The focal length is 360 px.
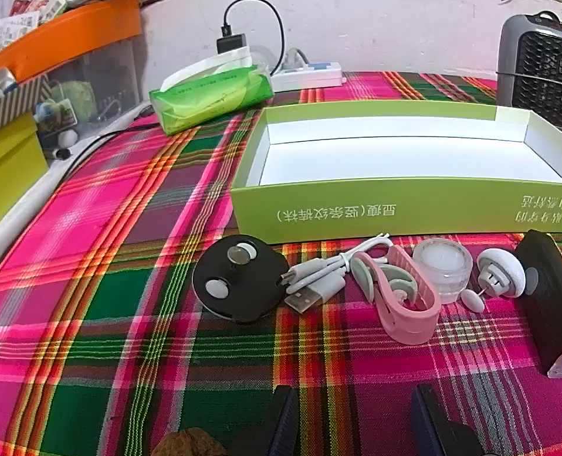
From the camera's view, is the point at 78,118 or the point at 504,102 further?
the point at 78,118

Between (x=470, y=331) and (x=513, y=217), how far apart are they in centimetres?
8.0

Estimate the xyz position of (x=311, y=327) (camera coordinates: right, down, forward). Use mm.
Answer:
(12, 41, 146)

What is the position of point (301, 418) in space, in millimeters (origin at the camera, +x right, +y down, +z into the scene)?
(5, 66, 113)

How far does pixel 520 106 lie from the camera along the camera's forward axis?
0.965 feet

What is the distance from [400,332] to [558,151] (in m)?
0.227

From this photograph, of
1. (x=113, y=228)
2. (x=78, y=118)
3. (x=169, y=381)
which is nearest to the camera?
(x=169, y=381)

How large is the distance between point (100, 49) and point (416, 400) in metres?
0.619

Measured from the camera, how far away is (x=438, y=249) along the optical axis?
5.86 inches

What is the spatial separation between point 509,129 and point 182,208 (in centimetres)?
28.2

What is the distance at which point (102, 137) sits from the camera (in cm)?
45.8

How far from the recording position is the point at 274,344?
142mm

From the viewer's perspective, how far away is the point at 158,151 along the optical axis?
0.353 m

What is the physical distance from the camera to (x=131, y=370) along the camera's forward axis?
143mm

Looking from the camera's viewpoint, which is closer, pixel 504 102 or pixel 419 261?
pixel 419 261

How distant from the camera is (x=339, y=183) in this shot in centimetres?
16.7

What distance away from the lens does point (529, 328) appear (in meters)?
0.123
